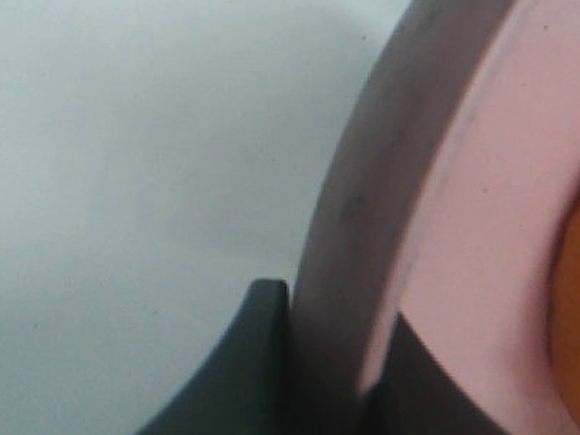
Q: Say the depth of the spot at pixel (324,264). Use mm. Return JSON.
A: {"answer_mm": 90}
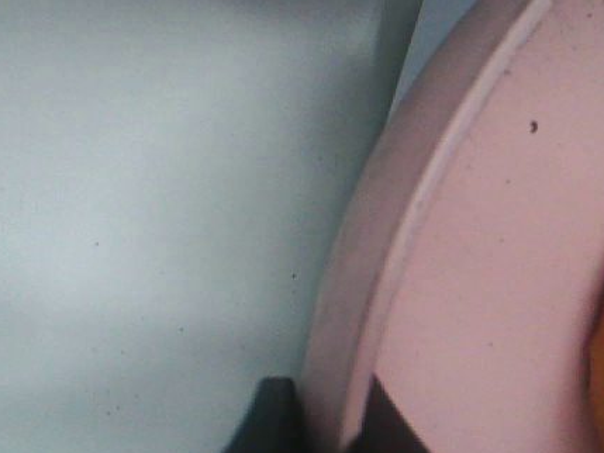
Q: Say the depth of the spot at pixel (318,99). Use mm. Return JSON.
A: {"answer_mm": 227}
